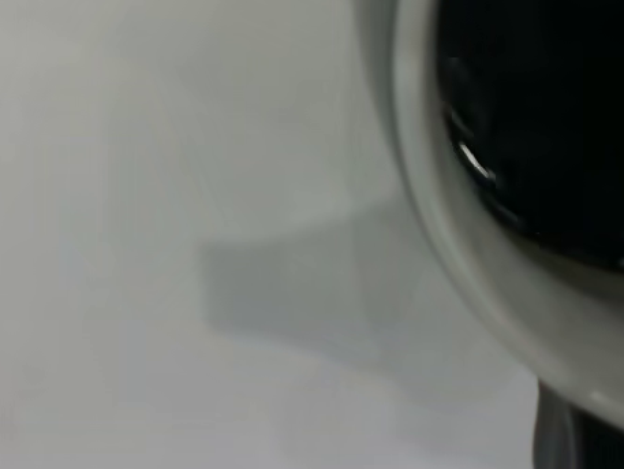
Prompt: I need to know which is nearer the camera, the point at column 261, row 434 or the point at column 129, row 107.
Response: Closer: the point at column 129, row 107

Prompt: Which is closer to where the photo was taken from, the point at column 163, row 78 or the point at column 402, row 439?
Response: The point at column 163, row 78 is closer.

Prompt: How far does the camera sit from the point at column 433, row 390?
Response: The point at column 433, row 390 sits about 212 mm away.

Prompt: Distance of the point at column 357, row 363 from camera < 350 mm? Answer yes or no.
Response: Yes.

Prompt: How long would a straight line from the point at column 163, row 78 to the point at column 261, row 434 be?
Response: 97 mm or so.

